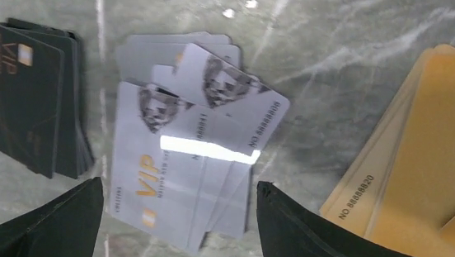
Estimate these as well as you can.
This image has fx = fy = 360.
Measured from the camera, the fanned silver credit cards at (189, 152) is 7.2 in away.
